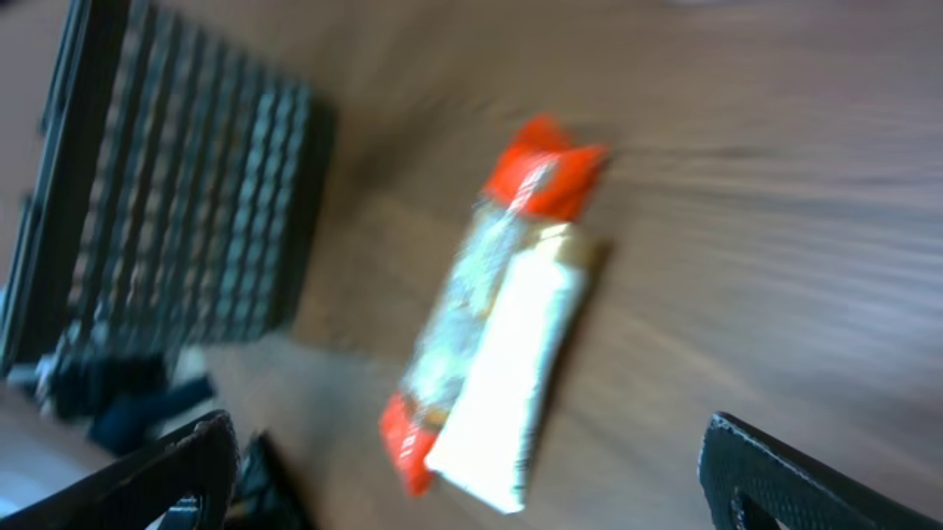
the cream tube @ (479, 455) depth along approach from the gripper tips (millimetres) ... 183
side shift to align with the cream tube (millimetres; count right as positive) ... 8
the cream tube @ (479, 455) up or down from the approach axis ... down
